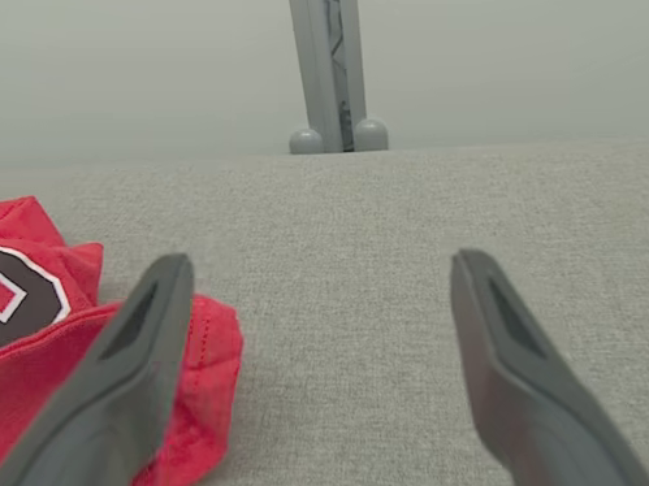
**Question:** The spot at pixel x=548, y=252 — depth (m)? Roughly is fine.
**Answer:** 0.31 meters

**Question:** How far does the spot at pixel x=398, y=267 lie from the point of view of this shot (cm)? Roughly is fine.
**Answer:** 31 centimeters

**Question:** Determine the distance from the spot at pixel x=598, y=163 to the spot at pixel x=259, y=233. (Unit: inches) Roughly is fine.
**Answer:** 8 inches

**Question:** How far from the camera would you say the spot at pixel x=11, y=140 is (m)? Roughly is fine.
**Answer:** 0.78 meters

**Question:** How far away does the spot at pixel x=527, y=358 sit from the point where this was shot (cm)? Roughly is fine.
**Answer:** 8 centimeters

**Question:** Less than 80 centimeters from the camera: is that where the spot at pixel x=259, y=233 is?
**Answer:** Yep

